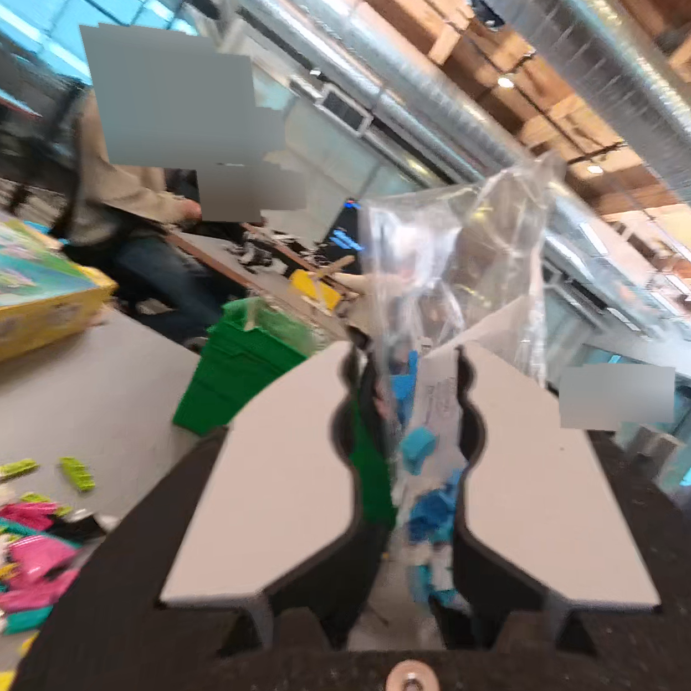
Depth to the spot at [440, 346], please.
approx. 15.8 cm
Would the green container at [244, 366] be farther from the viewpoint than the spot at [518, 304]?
yes
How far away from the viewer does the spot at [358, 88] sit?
approx. 518.5 cm
